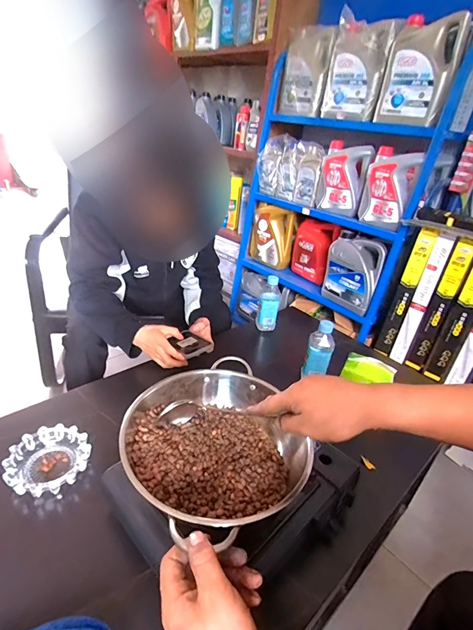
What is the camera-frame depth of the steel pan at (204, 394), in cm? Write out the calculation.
Edges: (163, 379), (264, 519)
Actual span across the view ≈ 25.0 cm
Apparent span = √((264 - 163)² + (519 - 379)²) = 173 px
Focal length ≈ 340 px
Distance = focal length × actual span / apparent span = 340 × 25.0 / 173 = 49.1 cm
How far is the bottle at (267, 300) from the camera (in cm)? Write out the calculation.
Edges: (274, 275), (263, 332)
Actual span across the view ≈ 17.8 cm
Apparent span = √((274 - 263)² + (332 - 275)²) = 58 px
Distance = focal length × actual span / apparent span = 340 × 17.8 / 58 = 104.3 cm
